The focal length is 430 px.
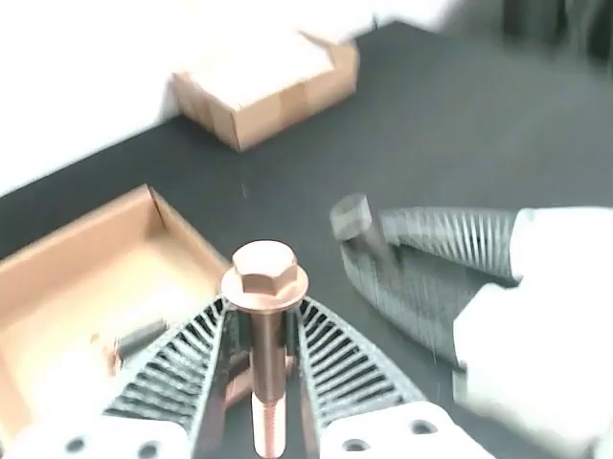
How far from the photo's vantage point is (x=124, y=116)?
1.541 ft

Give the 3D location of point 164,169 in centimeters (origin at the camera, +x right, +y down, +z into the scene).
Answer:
(-13.1, -5.2, 43.1)

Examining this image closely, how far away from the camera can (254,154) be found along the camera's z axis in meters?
0.454

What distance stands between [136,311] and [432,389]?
0.700ft

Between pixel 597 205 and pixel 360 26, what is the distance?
0.433m

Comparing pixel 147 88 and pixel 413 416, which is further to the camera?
pixel 147 88

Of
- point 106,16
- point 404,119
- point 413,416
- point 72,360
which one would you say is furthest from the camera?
point 404,119

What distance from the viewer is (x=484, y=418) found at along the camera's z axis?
0.916 feet

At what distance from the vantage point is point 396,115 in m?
0.514

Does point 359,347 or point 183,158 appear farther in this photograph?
point 183,158

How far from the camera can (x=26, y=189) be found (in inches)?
15.83

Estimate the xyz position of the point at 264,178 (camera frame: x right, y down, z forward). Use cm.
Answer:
(-3.2, -4.3, 42.8)

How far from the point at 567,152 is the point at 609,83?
202 millimetres

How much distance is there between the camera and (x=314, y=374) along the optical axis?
3.59 inches

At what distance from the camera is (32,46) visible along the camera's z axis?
1.222 ft

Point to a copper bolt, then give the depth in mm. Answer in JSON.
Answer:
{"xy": [264, 278], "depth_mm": 109}

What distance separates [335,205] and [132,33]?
261 mm

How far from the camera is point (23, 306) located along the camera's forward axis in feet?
1.027
